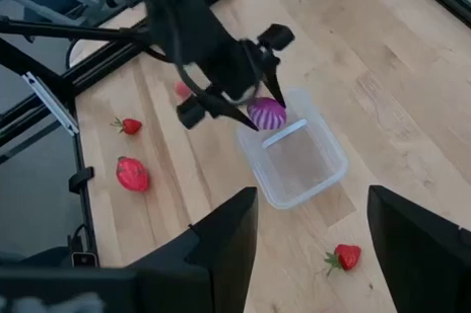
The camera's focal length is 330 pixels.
Q: I'm wondering whether the bigger red strawberry seen at (131,170) is less wide than 3 cm.
A: no
Q: Is the bigger red strawberry seen at (131,170) nearer to the camera than the small red strawberry seen at (343,258), or the other way round?
A: small red strawberry
Q: Let me know the depth of the magenta white-striped ball. Answer in cm. Roughly is fine. Number only.
A: 45
